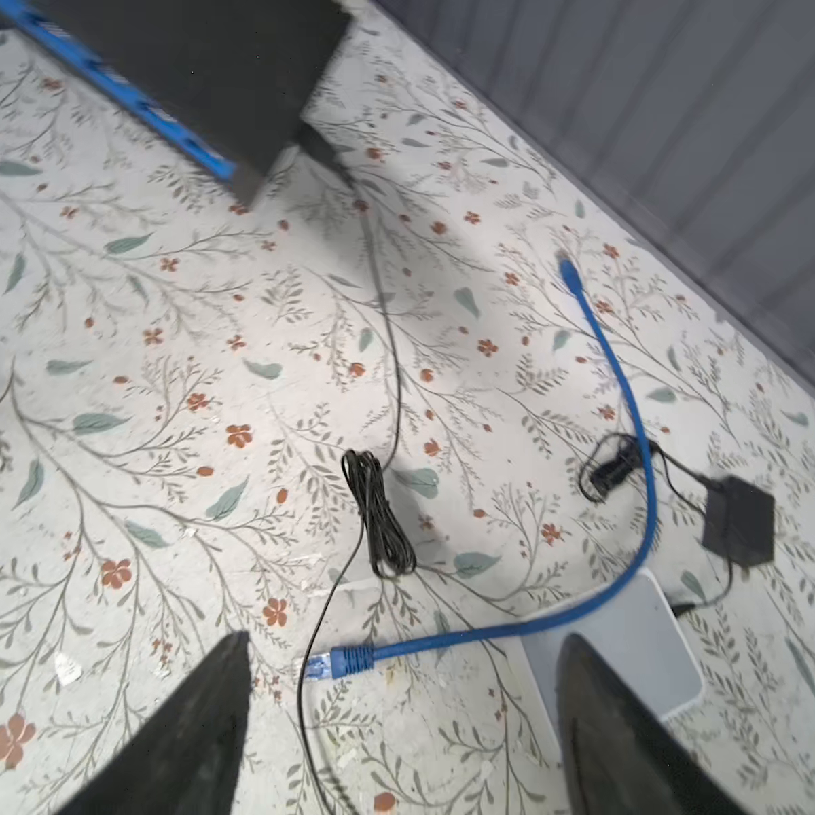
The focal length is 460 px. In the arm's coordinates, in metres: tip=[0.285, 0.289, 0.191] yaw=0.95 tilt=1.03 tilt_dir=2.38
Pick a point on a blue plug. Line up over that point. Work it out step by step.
Blue plug: pixel (337, 662)
Going straight down, the gripper lands at: (327, 682)
Offset right in the picture ≈ 0.003 m
Offset up in the picture ≈ 0.007 m
Picture right, in the arm's axes = (cos(yaw), sin(yaw)) = (cos(0.95), sin(0.95)) = (0.582, 0.813)
Picture up, in the arm's axes = (-sin(yaw), cos(yaw)) = (-0.813, 0.582)
Move = offset right · picture right + offset up · picture up = 0.003 · (0.582, 0.813) + 0.007 · (-0.813, 0.582) = (-0.004, 0.007) m
Target = tip + move = (0.285, 0.289) + (-0.004, 0.007) = (0.281, 0.296) m
Length of the move = √((-0.004)² + 0.007²) = 0.008 m
Lined up before the move (within 0.02 m)? 0.008 < 0.02, so yes
